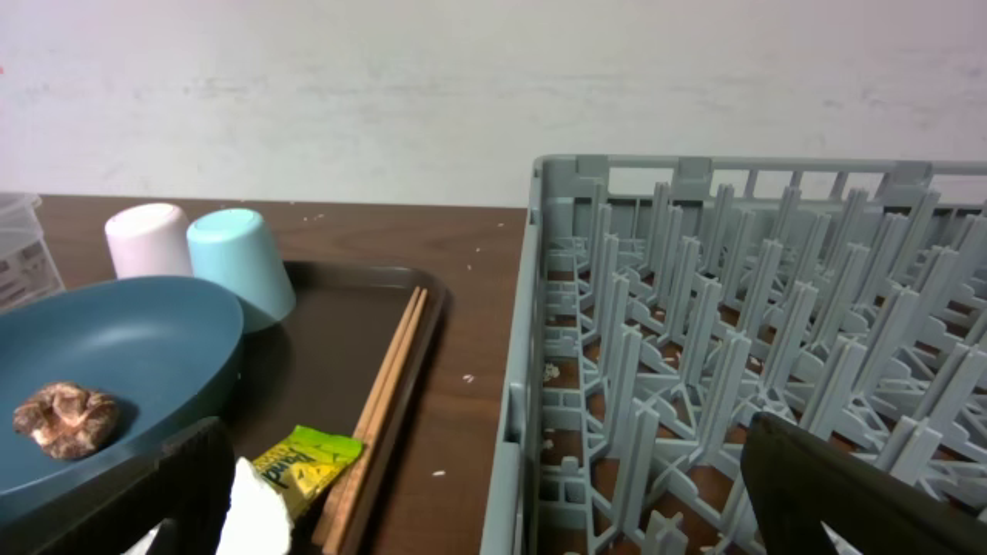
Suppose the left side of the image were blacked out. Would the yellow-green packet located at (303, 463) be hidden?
yes
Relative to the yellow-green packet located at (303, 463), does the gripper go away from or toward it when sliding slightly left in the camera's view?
toward
